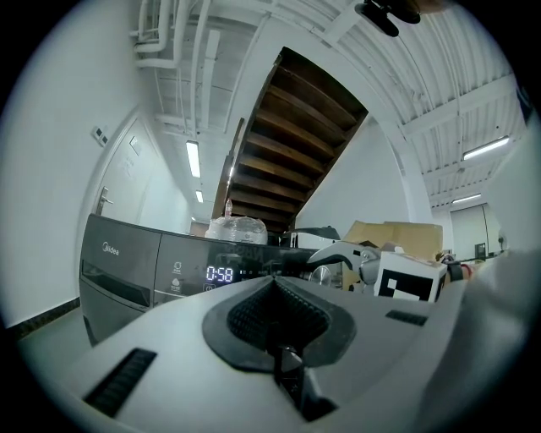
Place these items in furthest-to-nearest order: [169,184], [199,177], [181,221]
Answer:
1. [181,221]
2. [199,177]
3. [169,184]

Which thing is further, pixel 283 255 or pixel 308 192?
pixel 308 192

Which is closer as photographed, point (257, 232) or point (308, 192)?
point (257, 232)

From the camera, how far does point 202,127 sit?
1.488 meters

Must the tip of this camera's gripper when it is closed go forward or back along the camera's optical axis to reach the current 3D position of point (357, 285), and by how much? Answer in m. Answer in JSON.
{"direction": "forward", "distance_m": 0.030}

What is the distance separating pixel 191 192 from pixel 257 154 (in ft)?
10.282

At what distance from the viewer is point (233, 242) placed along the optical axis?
19.8 cm

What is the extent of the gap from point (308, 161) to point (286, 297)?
177.4 centimetres

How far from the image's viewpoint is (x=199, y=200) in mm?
3904

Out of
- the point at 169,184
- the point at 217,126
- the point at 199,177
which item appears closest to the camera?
the point at 217,126

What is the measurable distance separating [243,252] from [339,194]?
1.724m

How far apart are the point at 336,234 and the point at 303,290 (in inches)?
53.91

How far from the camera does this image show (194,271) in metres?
0.163

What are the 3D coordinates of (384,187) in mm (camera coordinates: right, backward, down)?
(1194, -1089, -295)

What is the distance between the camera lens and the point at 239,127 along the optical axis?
149.0 centimetres

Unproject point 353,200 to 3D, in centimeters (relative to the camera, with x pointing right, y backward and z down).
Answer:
(99.8, -140.1, -18.3)

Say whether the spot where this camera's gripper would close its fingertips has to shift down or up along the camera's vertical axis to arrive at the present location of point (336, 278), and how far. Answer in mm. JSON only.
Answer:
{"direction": "down", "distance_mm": 93}

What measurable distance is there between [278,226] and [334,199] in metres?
1.190

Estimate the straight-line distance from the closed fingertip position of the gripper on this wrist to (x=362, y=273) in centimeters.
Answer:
9.1

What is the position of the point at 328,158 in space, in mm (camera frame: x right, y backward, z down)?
(798, -1637, -799)

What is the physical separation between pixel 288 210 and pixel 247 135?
1346 millimetres

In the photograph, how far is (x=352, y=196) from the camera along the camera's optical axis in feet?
4.646

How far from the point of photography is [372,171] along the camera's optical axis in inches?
47.78

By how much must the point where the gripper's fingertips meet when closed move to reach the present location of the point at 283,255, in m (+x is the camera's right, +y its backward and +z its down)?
(0.013, -0.112, 0.020)

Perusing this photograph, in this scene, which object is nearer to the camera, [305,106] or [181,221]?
[305,106]

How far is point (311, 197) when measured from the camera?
2073 mm

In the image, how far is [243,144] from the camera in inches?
49.49
